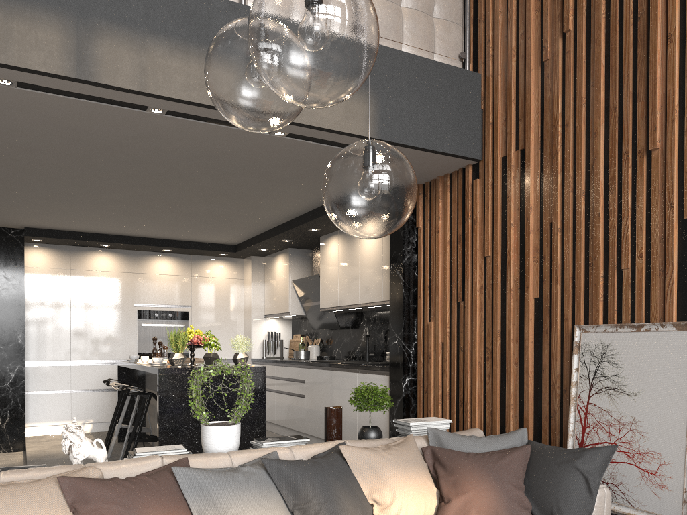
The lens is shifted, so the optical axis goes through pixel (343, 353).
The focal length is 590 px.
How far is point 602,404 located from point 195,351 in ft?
19.1

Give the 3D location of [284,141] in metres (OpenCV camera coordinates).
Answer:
(-0.38, -1.36, 3.77)

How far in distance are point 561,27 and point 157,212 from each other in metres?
3.92

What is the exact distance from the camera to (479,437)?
3.35 meters

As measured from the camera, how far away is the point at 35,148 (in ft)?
12.9

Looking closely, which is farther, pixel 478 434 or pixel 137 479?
pixel 478 434

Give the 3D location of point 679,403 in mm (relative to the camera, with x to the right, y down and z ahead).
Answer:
(1635, 244, 2853)

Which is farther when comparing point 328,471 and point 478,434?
point 478,434

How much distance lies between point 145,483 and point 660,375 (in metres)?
2.50

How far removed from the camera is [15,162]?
422 cm

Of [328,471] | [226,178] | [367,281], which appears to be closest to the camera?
[328,471]

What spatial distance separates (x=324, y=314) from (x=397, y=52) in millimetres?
3543

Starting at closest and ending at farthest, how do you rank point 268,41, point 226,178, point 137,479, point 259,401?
point 268,41 → point 137,479 → point 226,178 → point 259,401

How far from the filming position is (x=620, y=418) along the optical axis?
123 inches

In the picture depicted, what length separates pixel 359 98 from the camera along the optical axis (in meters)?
3.66

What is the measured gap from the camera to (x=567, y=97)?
349 cm

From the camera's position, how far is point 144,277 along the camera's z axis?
7602mm

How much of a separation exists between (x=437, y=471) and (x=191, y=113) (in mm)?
2415

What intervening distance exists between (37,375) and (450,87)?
572 centimetres

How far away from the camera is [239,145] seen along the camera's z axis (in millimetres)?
3858

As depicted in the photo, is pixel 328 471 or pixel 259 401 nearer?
pixel 328 471

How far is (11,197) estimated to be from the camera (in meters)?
5.22

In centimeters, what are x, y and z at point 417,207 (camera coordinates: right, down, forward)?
(60, -119, 478)
